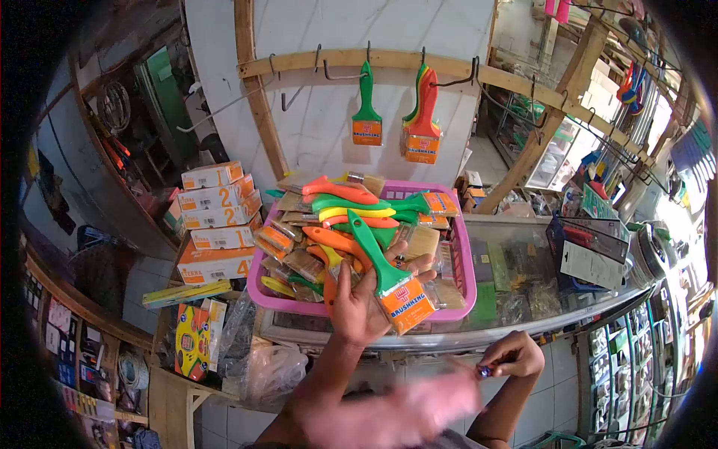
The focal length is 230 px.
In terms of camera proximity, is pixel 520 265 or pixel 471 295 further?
pixel 520 265

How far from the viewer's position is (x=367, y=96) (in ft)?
1.252

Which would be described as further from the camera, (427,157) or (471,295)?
(427,157)

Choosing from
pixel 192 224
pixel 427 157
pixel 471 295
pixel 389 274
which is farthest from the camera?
pixel 192 224

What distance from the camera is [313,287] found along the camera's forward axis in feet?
1.224

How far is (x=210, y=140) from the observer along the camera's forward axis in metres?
0.573

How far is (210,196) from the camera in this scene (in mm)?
511

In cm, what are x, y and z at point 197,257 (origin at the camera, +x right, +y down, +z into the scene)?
(-49.3, 7.8, 51.1)

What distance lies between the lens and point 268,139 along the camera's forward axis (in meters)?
0.517

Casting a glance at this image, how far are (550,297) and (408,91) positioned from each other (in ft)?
2.731

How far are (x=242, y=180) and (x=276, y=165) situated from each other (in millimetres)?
110

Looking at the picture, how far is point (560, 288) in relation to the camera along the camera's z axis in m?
0.498

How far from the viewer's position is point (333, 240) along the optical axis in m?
0.389

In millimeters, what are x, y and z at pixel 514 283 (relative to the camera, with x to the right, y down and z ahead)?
(504, 188, 683)

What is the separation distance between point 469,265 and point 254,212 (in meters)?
0.567

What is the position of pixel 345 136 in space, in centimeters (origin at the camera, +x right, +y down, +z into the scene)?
(-6.7, -23.6, 54.6)

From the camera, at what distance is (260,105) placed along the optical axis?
44.4cm

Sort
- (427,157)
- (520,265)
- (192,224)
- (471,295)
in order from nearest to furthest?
(471,295), (427,157), (192,224), (520,265)

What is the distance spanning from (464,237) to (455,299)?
133mm

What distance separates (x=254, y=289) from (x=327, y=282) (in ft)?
0.460

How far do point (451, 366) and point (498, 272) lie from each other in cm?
53.3

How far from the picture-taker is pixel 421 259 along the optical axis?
32.4 cm

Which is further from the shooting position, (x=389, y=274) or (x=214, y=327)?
(x=214, y=327)
